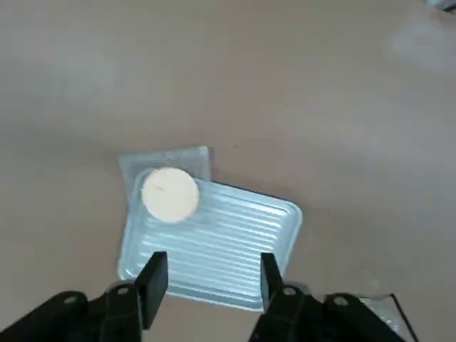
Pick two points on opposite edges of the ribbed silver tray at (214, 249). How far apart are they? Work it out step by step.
Actual size ≈ 25.9 cm
Opposite edges: (127, 224), (288, 258)
Apparent size = √((288 - 127)² + (258 - 224)²) = 165 px
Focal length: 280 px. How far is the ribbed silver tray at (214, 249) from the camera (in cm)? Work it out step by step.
Distance from the camera = focal length · actual size / apparent size = 280 · 25.9 / 165 = 44.0 cm
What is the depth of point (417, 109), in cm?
41.3
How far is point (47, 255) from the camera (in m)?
0.435
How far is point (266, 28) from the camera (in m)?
0.377
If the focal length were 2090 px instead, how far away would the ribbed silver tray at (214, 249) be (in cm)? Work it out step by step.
Distance from the camera = focal length · actual size / apparent size = 2090 · 25.9 / 165 = 328.1 cm
